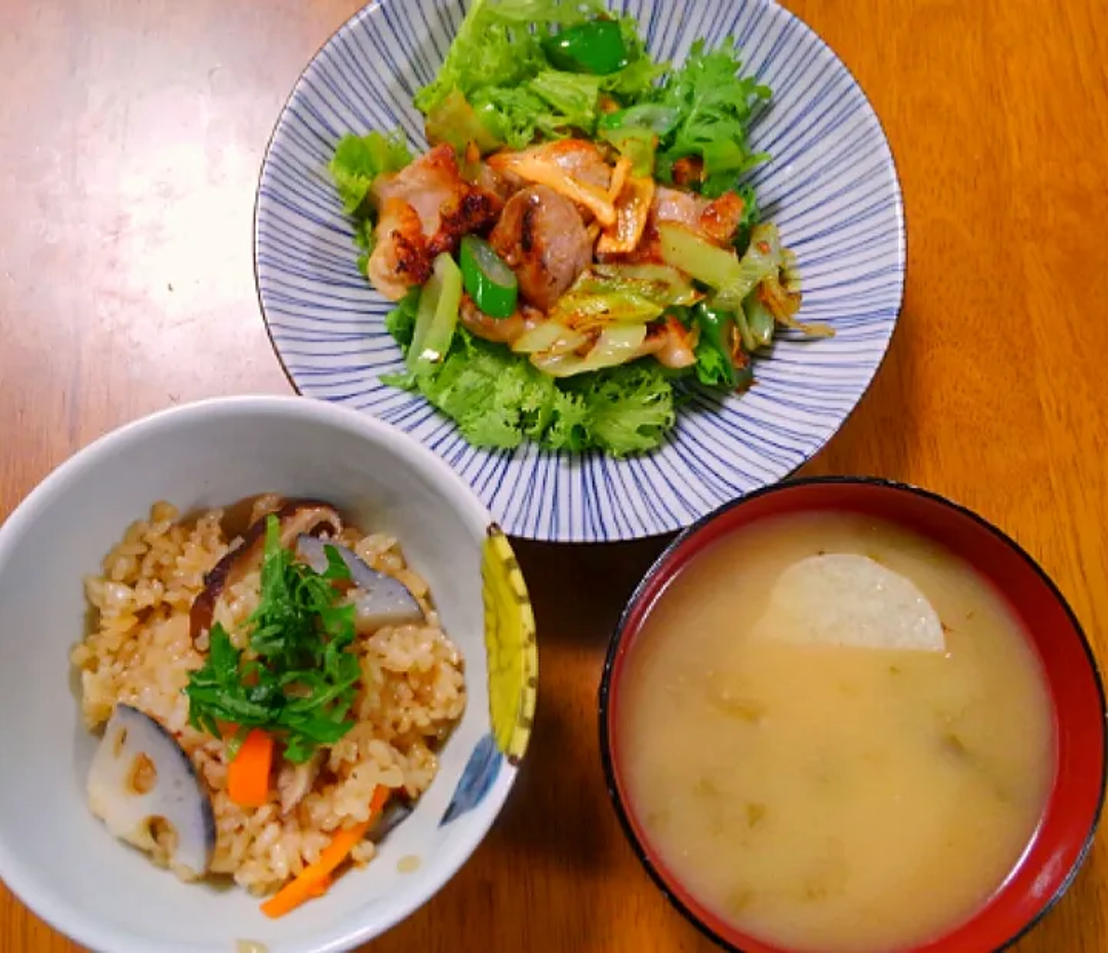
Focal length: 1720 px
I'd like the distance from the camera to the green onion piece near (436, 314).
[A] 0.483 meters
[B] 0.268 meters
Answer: A
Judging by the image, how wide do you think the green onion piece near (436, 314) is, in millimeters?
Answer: 11 millimeters
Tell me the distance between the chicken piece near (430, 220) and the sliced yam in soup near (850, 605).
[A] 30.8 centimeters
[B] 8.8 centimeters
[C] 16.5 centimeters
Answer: C
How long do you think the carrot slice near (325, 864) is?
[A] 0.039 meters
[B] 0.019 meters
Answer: A
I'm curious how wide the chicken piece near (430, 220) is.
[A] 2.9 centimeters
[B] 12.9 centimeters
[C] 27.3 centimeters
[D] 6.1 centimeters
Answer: A
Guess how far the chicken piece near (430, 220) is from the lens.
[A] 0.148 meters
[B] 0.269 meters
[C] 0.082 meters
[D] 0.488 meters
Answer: D
